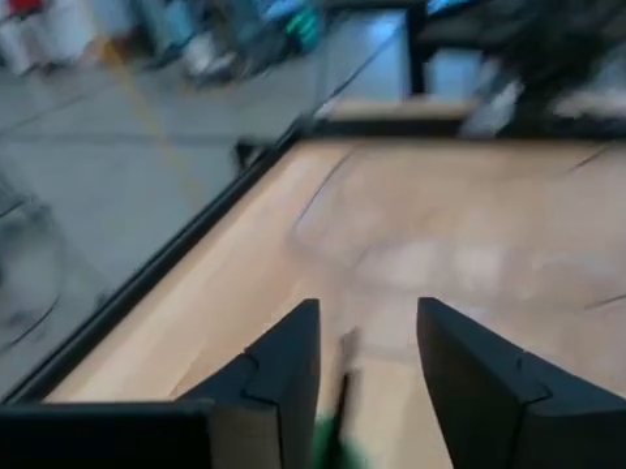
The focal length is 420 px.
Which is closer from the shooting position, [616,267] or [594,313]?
[594,313]

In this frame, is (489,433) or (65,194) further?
(65,194)

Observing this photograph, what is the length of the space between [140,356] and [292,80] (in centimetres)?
401.0

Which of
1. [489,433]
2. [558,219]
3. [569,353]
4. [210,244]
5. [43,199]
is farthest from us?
[43,199]

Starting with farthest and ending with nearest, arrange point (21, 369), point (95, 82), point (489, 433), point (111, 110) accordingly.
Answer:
point (95, 82) → point (111, 110) → point (21, 369) → point (489, 433)

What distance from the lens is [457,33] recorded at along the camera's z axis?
3.035 ft

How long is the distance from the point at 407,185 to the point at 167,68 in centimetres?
550.4

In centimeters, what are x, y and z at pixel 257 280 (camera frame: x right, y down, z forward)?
(-5.9, 4.9, 45.3)

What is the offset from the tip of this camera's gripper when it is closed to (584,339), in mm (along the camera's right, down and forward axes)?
(198, 62, 209)

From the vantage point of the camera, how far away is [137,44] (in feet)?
17.477

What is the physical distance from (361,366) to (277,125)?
303.2 cm

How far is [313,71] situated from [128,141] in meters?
1.832

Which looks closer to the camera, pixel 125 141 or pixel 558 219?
pixel 558 219

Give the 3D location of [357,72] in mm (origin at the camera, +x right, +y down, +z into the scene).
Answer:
(398, -1426, 3705)

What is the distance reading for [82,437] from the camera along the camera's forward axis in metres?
0.037

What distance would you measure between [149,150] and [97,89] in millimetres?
2539

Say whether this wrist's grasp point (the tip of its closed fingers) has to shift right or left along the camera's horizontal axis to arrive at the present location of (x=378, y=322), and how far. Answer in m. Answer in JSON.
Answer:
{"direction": "right", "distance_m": 0.045}

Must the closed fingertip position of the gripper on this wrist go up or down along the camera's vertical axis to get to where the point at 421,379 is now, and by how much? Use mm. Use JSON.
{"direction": "down", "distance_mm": 91}

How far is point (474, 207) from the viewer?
48.6cm

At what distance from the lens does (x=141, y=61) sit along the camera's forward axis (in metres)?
5.508

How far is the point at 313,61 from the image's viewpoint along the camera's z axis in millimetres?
4393

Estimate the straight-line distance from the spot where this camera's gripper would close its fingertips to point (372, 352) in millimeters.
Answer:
255

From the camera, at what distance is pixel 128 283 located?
1.520ft

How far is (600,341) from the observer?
314mm

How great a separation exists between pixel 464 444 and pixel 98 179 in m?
3.356

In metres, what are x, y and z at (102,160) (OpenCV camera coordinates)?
(-1.621, -0.567, 3.298)

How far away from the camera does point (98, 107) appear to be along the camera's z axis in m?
4.565
